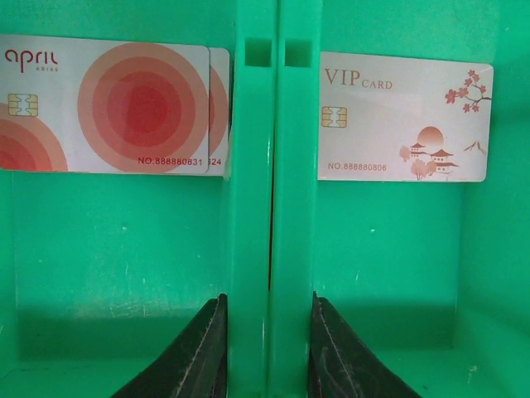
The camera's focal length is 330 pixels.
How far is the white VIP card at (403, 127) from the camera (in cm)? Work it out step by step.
Actual size ≈ 5.3 cm
Opposite edges: (400, 180), (407, 59)
Size in pixels = √((407 − 400)² + (180 − 59)²) = 121 px
Depth = focal length × actual size / size in pixels = 330 × 5.3 / 121 = 14.5 cm
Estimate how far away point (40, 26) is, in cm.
12.5
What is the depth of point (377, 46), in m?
0.143
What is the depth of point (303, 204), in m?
0.084
